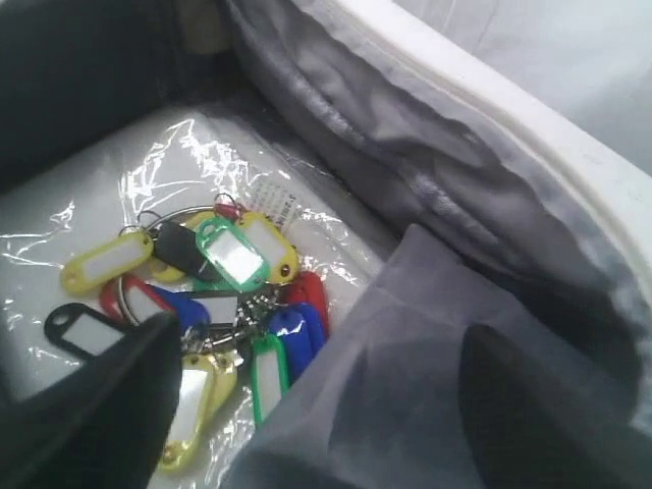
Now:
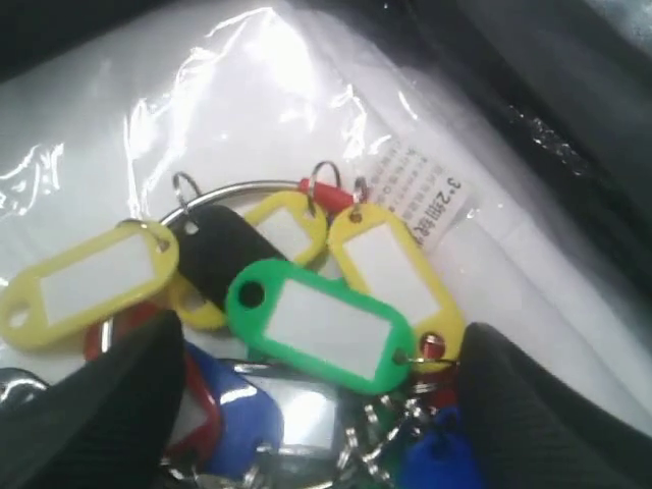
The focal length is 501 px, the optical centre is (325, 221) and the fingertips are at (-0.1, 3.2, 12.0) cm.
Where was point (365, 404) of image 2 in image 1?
[247, 301]
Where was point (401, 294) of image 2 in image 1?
[270, 253]
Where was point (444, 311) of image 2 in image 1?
[291, 259]
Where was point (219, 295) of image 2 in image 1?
[177, 263]
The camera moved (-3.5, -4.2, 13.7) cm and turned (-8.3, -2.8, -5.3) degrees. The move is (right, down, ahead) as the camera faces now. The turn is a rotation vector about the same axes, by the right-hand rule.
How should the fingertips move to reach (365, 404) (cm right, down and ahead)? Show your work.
In image 1: (247, 301)
Lens distortion: small
With the camera's turn undone = (247, 301) rotated by (8.3, 2.8, 5.3) degrees = (269, 221)
Parallax in y = 221 - 404 = -183 px
Pixels from centre = 221 - 221 = 0 px
Depth = (focal length · move down - pixels from centre · move ahead) / parallax = (501 · (-4.2) - 0 · 13.7) / (-183) = (-2104.2 - 0) / (-183) = -2104.2 / (-183) = 11.5 cm
Right of the camera = (x - centre x) · depth / focal length = (365 - 325) · 11.5 / 501 = 0.9 cm
Down from the camera = (y - centre y) · depth / focal length = (404 - 221) · 11.5 / 501 = 4.2 cm
From the fingertips = (right, down, depth) - fingertips = (0.9, 4.2, 11.5) - (-0.1, 3.2, 12.0) = (1.0, 1.0, -0.5) cm
Between the fingers? yes
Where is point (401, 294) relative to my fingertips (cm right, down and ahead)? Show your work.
In image 1: (270, 253)
Lens distortion: small
With the camera's turn undone = (270, 253) rotated by (8.3, 2.8, 5.3) degrees = (295, 176)
Parallax in y = 176 - 294 = -118 px
Pixels from centre = 176 - 221 = -45 px
Depth = (focal length · move down - pixels from centre · move ahead) / parallax = (501 · (-4.2) - (-45) · 13.7) / (-118) = (-2104.2 - (-616.5)) / (-118) = -1487.7 / (-118) = 12.6 cm
Right of the camera = (x - centre x) · depth / focal length = (401 - 325) · 12.6 / 501 = 1.9 cm
Down from the camera = (y - centre y) · depth / focal length = (294 - 221) · 12.6 / 501 = 1.8 cm
From the fingertips = (right, down, depth) - fingertips = (1.9, 1.8, 12.6) - (-0.1, 3.2, 12.0) = (2.0, -1.4, 0.6) cm
Between the fingers? maybe
